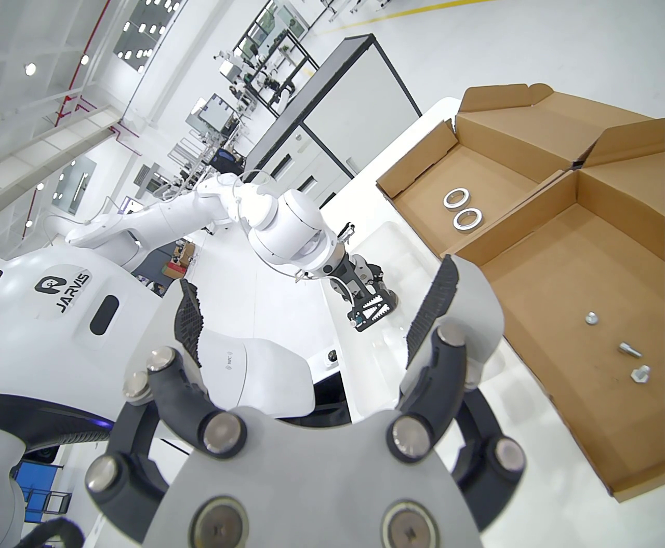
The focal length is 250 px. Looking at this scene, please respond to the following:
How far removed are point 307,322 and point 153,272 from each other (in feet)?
13.695

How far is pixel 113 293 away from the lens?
15.36 inches

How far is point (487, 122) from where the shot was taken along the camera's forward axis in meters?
0.473

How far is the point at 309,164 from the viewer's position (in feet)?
3.373

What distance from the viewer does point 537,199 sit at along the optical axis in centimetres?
33.6

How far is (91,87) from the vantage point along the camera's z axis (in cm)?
471.6

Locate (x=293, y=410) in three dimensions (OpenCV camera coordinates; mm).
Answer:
(-47, 309, 527)

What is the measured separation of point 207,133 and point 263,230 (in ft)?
18.711

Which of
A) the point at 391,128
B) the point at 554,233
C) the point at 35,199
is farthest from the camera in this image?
the point at 35,199

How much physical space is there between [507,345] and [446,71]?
2.615 m

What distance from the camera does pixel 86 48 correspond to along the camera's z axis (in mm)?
4113

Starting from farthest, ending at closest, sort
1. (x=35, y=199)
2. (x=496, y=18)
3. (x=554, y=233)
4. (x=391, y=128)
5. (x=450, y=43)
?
(x=35, y=199) > (x=450, y=43) > (x=496, y=18) > (x=391, y=128) > (x=554, y=233)

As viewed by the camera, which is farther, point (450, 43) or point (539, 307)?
point (450, 43)

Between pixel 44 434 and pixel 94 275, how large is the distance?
8.68 inches

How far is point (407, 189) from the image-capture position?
2.075ft

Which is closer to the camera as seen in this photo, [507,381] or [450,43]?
[507,381]

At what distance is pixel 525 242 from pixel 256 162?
0.972 metres

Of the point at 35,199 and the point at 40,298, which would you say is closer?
the point at 40,298

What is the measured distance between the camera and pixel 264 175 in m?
1.022

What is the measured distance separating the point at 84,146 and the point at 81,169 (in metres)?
0.762

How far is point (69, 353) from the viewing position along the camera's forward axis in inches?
12.07

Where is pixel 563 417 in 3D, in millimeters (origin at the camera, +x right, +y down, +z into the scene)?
(285, 172, 250)

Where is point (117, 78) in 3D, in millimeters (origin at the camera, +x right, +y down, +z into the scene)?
(-3889, -3744, 4697)
